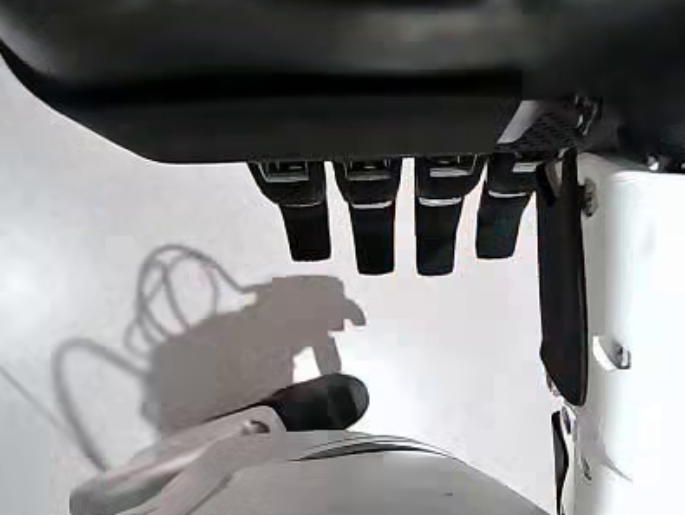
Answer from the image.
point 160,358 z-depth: 0.311 metres
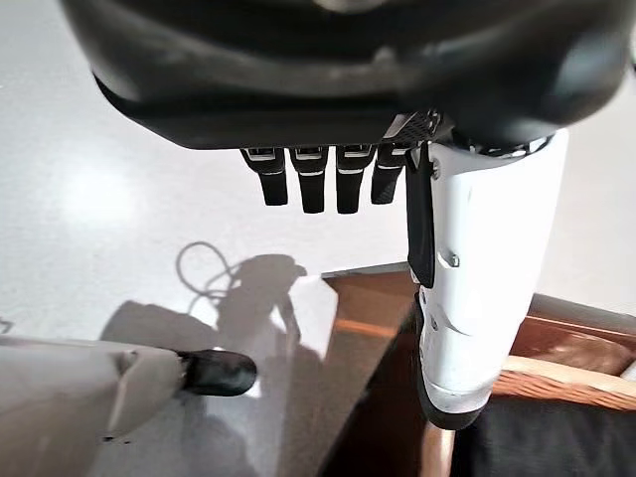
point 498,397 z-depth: 0.208 metres
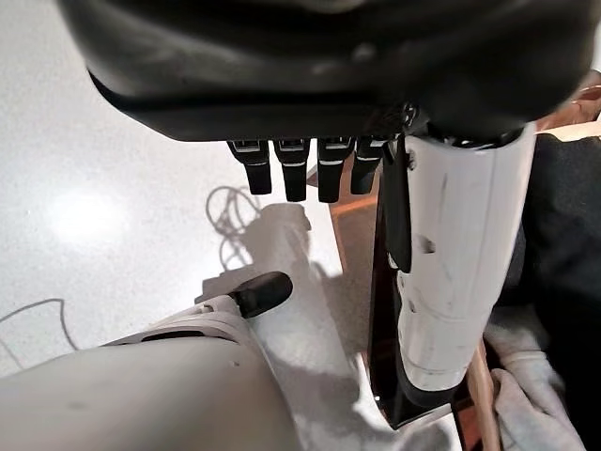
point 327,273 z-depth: 0.578 metres
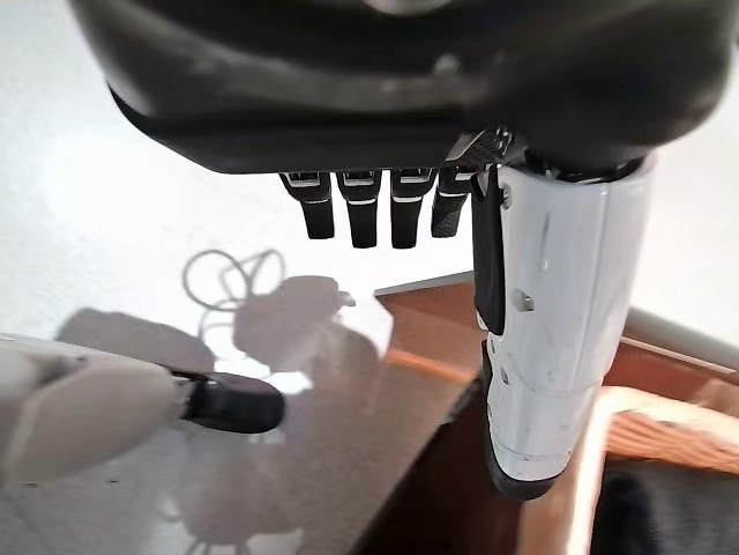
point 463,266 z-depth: 0.619 metres
